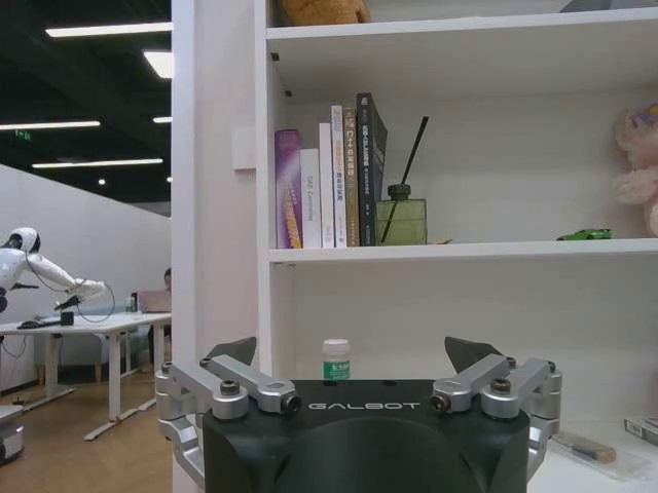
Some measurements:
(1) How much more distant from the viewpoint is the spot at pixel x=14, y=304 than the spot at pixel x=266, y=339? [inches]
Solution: 113.1 in
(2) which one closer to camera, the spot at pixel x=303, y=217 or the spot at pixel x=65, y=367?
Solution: the spot at pixel x=303, y=217
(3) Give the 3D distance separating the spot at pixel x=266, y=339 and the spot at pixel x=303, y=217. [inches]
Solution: 8.0 in
